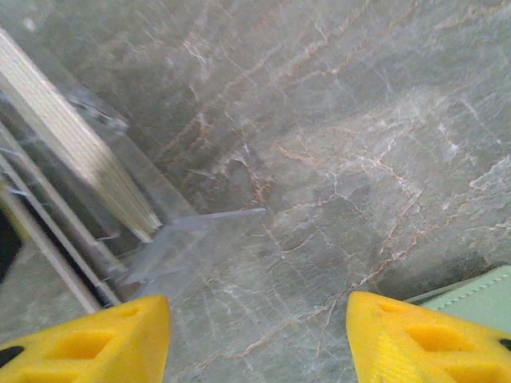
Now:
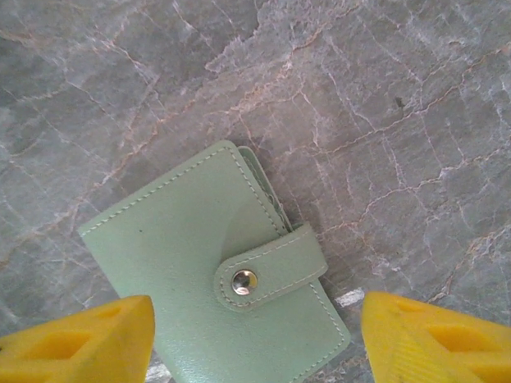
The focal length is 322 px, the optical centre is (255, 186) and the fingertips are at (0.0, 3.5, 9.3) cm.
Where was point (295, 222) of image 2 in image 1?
out of view
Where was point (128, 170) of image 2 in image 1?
[385, 275]
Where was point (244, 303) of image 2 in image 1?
out of view
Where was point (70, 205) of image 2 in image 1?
[328, 300]
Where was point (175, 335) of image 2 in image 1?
out of view
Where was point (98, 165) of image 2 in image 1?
[357, 267]
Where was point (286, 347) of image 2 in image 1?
out of view
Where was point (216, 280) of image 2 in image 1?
out of view
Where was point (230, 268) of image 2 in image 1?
out of view
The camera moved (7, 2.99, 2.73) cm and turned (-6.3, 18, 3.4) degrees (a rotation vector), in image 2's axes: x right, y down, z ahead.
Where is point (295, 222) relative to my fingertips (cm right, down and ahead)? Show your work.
Same point in image 1: out of view, so can't triangulate
Depth by eye ≈ 14.8 cm
Right of the camera = (x - centre x) * depth / focal length = (295 - 255) * 14.8 / 322 = 1.8 cm
Down from the camera = (y - centre y) * depth / focal length = (222 - 186) * 14.8 / 322 = 1.7 cm
From the fingertips = (right, down, depth) - fingertips = (1.8, 1.7, 14.8) - (0.0, 3.5, 9.3) = (1.8, -1.8, 5.5) cm
Between the fingers? no
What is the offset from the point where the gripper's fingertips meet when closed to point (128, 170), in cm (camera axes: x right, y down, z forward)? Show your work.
Same point in image 1: (385, 275)
Lens distortion: small
With the camera's turn undone = (385, 275) rotated by (6.3, -18, -3.4) degrees = (279, 228)
Shift in x = 279 - 128 = 151 px
Pixels from centre = 279 - 255 = 24 px
Depth = (focal length * move right - pixels from centre * move ahead) / shift = (322 * 7 - 24 * 2.73) / 151 = (2254 - 65.52) / 151 = 2188.48 / 151 = 14.5 cm
Right of the camera = (x - centre x) * depth / focal length = (128 - 255) * 14.5 / 322 = -5.7 cm
Down from the camera = (y - centre y) * depth / focal length = (170 - 186) * 14.5 / 322 = -0.7 cm
From the fingertips = (right, down, depth) - fingertips = (-5.7, -0.7, 14.5) - (0.0, 3.5, 9.3) = (-5.7, -4.2, 5.2) cm
Between the fingers? no
